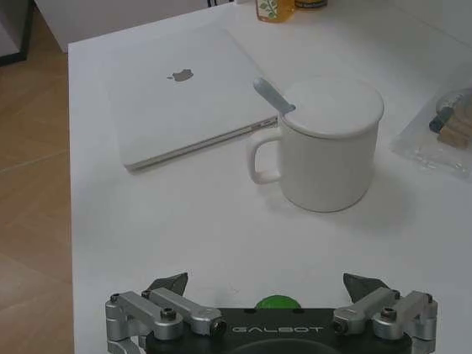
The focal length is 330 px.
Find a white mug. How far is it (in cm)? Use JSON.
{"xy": [326, 139], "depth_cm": 25.3}
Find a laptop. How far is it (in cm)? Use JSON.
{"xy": [182, 94], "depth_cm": 44.8}
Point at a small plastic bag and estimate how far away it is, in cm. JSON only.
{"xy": [451, 134], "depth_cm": 34.9}
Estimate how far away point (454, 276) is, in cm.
26.7
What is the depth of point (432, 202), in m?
0.314
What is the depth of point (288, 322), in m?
0.131
